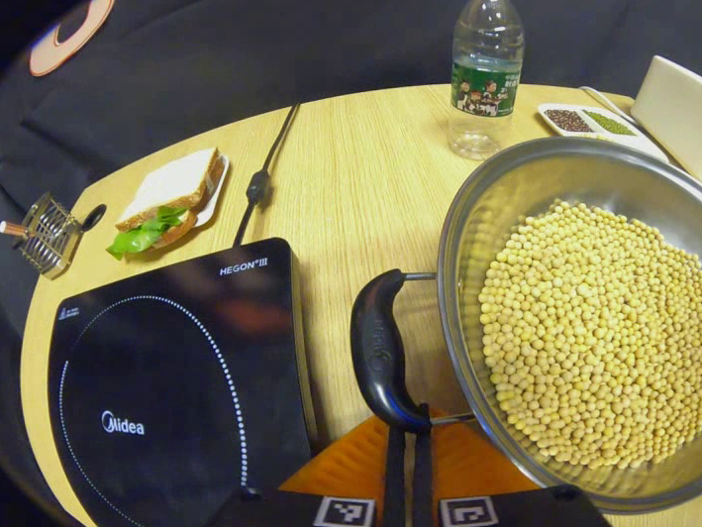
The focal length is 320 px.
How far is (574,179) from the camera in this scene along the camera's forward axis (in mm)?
193

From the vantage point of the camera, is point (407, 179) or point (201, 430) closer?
point (201, 430)

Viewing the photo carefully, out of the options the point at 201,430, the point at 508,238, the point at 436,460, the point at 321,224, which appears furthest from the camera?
the point at 321,224

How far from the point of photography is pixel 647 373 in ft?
0.410

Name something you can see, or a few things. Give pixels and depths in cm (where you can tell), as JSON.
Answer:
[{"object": "steel pot", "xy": [510, 189]}, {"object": "wire basket", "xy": [40, 234]}, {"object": "sandwich", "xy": [168, 199], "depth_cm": 29.7}, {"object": "water bottle", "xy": [485, 65]}, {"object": "black induction cooktop", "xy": [168, 382], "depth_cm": 16.4}, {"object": "cable", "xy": [257, 184]}]

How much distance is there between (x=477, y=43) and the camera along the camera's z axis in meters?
0.197

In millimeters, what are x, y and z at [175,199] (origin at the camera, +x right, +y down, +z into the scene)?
(-189, -77, 296)

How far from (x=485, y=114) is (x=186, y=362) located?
335 millimetres

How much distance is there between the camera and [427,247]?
0.252 metres

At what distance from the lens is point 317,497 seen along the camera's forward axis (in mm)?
64

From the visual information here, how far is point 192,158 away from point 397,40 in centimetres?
38.9

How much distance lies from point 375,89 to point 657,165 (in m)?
0.481

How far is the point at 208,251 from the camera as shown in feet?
0.980

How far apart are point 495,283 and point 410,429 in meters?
0.125

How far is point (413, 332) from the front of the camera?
8.16 inches

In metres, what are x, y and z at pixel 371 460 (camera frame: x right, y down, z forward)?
(0.004, 0.077, 0.091)

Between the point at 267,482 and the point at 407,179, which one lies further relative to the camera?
the point at 407,179

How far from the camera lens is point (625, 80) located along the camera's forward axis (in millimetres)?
389
